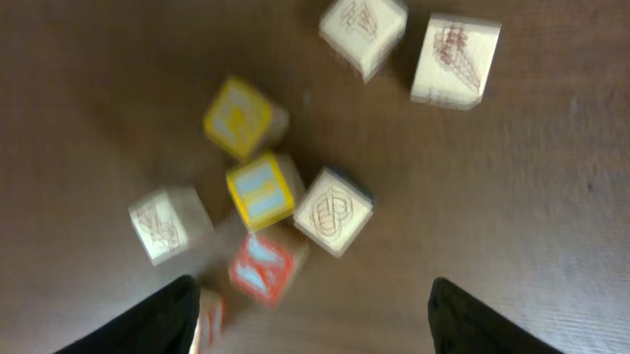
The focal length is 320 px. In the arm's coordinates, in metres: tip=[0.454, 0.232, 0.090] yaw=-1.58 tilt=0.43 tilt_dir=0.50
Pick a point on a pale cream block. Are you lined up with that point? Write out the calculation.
Pale cream block: pixel (333, 211)
Spot straight below the gripper: (342, 237)
Offset right in the image ≈ -0.005 m
Offset up in the image ≈ 0.013 m
Image right, in the arm's axes = (cos(yaw), sin(yaw)) = (cos(-1.58), sin(-1.58)) = (-0.009, -1.000)
Image up, in the arm's axes = (-sin(yaw), cos(yaw)) = (1.000, -0.009)
Move = offset right * image right + offset up * image up = -0.005 * (-0.009, -1.000) + 0.013 * (1.000, -0.009) = (0.013, 0.005) m
Goal = tip + move = (0.454, 0.232) + (0.013, 0.005) = (0.467, 0.237) m
Length of the move = sqrt(0.013^2 + 0.005^2) = 0.014 m
Lined up (within 0.02 m)? 0.014 < 0.02, so yes
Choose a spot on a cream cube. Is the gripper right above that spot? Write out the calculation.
Cream cube: pixel (463, 37)
Spot straight below the gripper: (342, 237)
Offset right in the image ≈ 0.053 m
Offset up in the image ≈ 0.095 m
Image right, in the arm's axes = (cos(yaw), sin(yaw)) = (cos(-1.58), sin(-1.58)) = (-0.009, -1.000)
Image up, in the arm's axes = (-sin(yaw), cos(yaw)) = (1.000, -0.009)
Move = offset right * image right + offset up * image up = 0.053 * (-0.009, -1.000) + 0.095 * (1.000, -0.009) = (0.095, -0.054) m
Goal = tip + move = (0.454, 0.232) + (0.095, -0.054) = (0.549, 0.178) m
Length of the move = sqrt(0.095^2 + (-0.054)^2) = 0.109 m
Lined up (within 0.02 m)? 0.109 >= 0.02, so no
